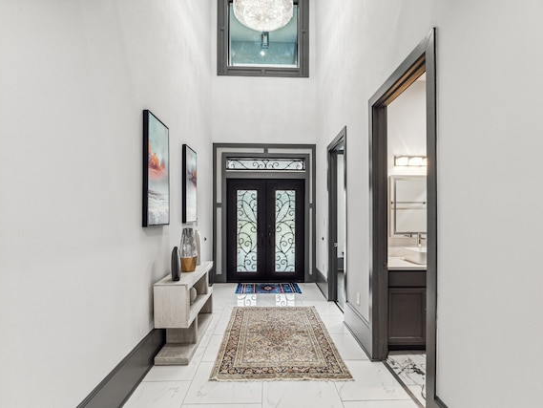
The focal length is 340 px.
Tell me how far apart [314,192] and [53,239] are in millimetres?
5230

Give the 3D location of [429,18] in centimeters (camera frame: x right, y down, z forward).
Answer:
(94, -110, 199)

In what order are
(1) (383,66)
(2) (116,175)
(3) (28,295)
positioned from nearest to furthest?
(3) (28,295) < (2) (116,175) < (1) (383,66)

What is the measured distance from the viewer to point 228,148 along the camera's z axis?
6.53 meters

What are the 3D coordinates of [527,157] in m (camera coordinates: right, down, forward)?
(0.95, -0.17, 1.23)

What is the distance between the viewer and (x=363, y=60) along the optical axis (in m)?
3.35

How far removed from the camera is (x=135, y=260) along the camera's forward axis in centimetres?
264

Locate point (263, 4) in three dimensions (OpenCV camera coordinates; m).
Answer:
(-0.12, -3.06, 5.16)

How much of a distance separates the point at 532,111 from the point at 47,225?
2.06 m

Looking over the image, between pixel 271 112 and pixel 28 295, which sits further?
pixel 271 112

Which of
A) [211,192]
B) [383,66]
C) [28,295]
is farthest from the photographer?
[211,192]

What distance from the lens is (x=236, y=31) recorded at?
6.70m

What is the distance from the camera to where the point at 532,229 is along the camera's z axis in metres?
1.21

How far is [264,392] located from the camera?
8.24 feet

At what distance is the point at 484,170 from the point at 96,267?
214 centimetres

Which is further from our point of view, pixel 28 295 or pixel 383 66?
pixel 383 66

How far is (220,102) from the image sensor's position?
652cm

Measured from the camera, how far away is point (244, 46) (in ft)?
22.0

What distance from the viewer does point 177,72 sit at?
3.92 metres

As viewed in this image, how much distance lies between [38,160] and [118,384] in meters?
1.61

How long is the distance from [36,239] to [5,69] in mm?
704

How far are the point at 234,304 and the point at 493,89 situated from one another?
4.35 m

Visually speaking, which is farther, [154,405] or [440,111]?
[154,405]
